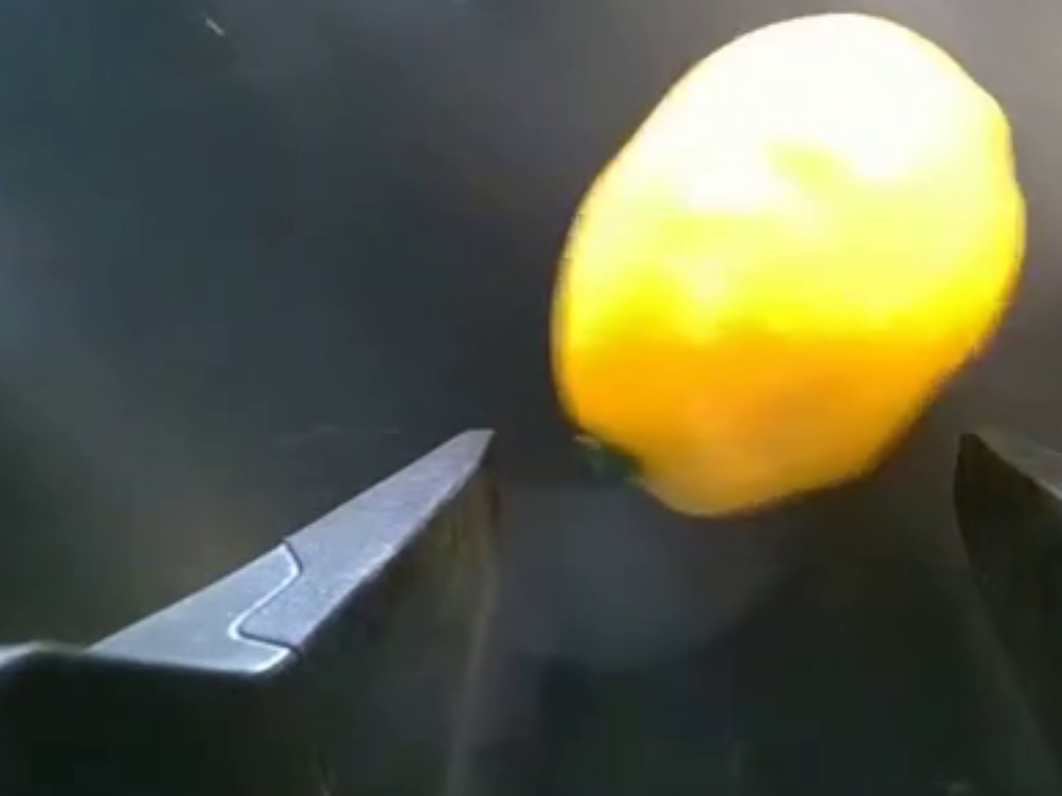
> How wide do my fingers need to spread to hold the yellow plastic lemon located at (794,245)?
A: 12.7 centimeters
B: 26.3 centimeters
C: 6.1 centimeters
C
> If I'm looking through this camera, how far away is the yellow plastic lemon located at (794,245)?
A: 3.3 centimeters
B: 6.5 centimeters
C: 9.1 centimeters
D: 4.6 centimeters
C
